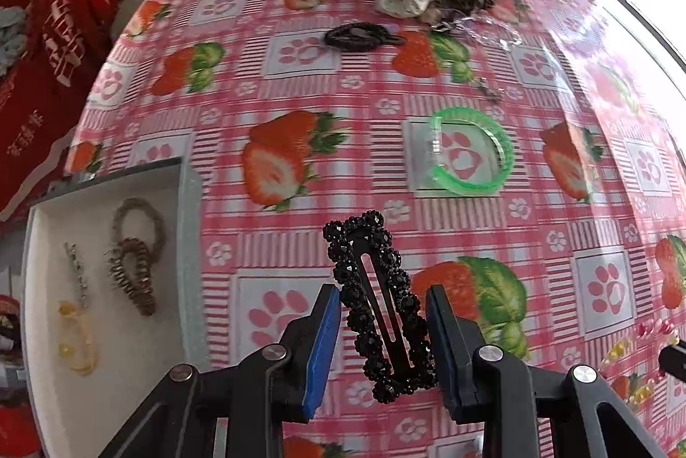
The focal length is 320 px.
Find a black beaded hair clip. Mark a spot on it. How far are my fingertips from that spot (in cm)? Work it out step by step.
Where the fingertips would meet: pixel (382, 294), depth: about 13.1 cm
Black beaded hair clip: pixel (398, 371), depth: about 11.4 cm
Ahead = object depth - fingertip depth = 11.4 - 13.1 = -1.7 cm
Right of the fingertips: about 0.6 cm
Down from the fingertips: about 2.8 cm
Straight-line distance = sqrt(ahead^2 + right^2 + down^2) = sqrt((-1.7)^2 + 0.6^2 + 2.8^2) = 3.3 cm
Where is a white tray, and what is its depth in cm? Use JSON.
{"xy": [139, 339], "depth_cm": 16.5}
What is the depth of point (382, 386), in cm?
11.3
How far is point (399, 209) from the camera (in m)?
0.223
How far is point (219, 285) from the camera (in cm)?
19.3
